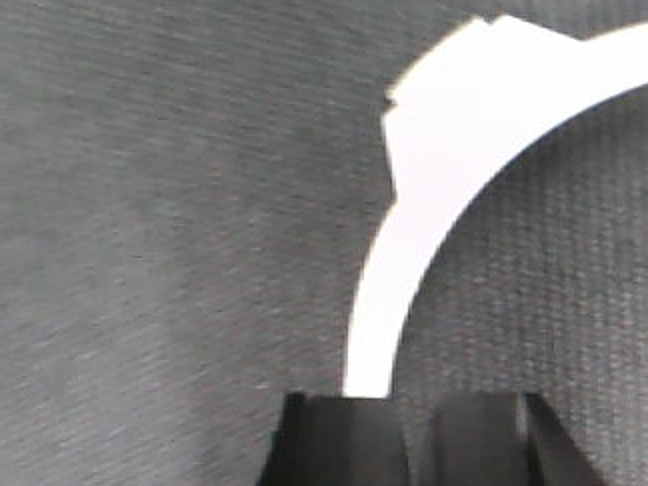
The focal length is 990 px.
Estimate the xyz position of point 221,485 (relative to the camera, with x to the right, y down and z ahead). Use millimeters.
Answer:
(-18, 43, 180)

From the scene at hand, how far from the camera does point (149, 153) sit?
16.8 cm

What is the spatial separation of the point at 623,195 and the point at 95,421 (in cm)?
9.9

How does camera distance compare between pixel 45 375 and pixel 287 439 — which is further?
pixel 45 375

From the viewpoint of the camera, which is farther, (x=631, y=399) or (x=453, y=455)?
(x=631, y=399)

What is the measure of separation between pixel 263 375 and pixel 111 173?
0.141ft

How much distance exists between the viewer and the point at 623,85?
0.145 m

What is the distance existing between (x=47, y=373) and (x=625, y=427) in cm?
10.1

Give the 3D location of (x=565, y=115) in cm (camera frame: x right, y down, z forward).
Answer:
(3.6, -1.9, 14.6)

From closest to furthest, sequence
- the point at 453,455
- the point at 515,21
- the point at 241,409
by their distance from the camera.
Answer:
the point at 453,455 → the point at 515,21 → the point at 241,409

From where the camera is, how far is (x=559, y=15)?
155 millimetres

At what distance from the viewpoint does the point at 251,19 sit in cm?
16.1

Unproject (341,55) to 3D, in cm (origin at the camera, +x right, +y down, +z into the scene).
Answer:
(0.3, -3.1, 16.0)

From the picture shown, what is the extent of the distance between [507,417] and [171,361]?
0.086 meters

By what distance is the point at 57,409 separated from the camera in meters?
0.180

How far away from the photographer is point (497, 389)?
0.171 m

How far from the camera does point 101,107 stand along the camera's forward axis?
0.167 m

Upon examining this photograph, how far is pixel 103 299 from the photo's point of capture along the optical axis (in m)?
0.174

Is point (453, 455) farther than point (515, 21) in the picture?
No

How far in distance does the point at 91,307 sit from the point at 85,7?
0.166 feet

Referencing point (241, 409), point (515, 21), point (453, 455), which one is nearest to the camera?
point (453, 455)

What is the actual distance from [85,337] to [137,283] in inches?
0.53

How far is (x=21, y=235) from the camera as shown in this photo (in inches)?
6.83
